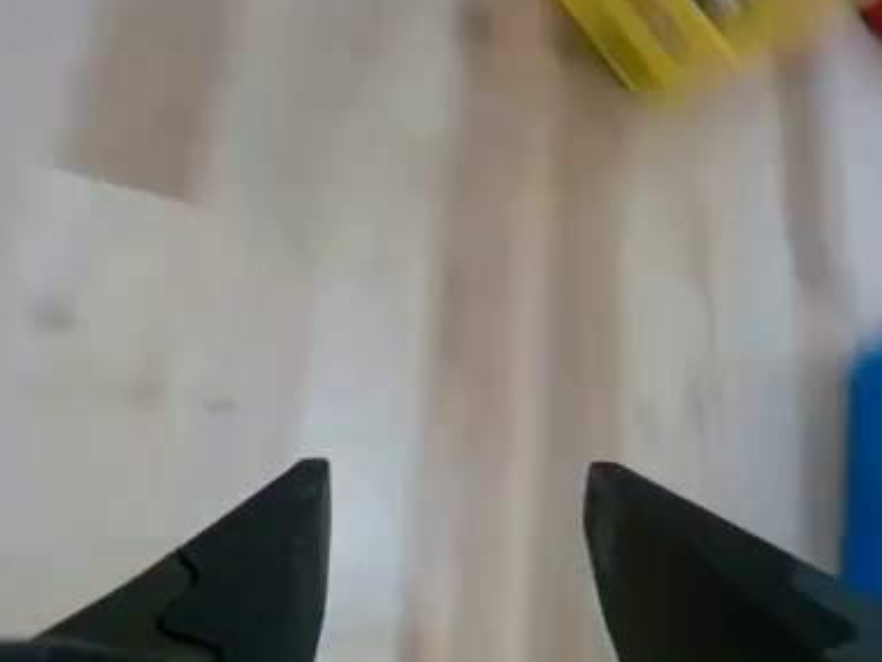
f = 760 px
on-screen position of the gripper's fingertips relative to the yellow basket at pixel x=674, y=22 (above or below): below
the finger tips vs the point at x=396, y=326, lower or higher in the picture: lower
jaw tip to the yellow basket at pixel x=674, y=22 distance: 26.6 centimeters
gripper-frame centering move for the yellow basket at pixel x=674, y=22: 10.2 centimeters to the right; 7.9 centimeters up
